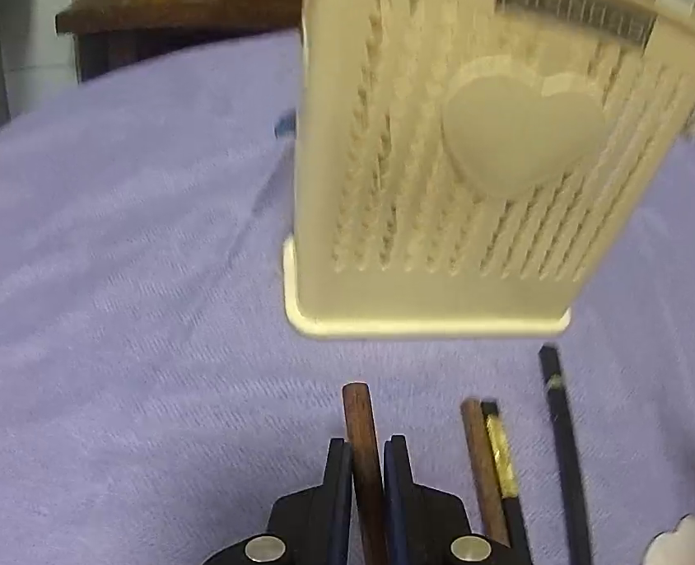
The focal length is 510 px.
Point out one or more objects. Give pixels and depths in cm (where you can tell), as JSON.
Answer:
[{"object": "lilac flowered tablecloth", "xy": [78, 307], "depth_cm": 19.6}, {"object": "reddish-brown wooden chopstick", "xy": [380, 562]}, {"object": "gold band", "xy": [502, 459]}, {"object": "black chopstick", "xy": [564, 455], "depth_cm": 17.2}, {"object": "raised heart", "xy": [473, 157], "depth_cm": 15.1}]

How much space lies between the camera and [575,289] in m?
0.20

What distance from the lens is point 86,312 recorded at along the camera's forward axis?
19.5cm

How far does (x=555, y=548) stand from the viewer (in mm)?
146

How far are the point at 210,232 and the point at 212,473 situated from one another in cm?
12.4

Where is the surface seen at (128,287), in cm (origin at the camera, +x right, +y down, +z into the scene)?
(-9.6, 0.1, 20.8)

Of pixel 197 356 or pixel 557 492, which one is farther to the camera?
pixel 197 356

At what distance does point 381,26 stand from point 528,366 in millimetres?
150

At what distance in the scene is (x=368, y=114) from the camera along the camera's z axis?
0.456 ft

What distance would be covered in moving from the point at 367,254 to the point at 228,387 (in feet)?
0.23

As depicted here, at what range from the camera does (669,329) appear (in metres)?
0.24

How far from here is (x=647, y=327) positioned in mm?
234

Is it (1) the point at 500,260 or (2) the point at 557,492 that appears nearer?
(2) the point at 557,492

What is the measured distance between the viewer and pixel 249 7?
24.53 inches

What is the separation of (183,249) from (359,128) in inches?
4.78

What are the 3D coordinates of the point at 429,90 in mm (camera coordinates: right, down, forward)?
(22, -54, 134)

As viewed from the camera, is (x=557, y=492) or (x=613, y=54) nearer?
(x=613, y=54)

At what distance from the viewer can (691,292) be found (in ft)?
0.86
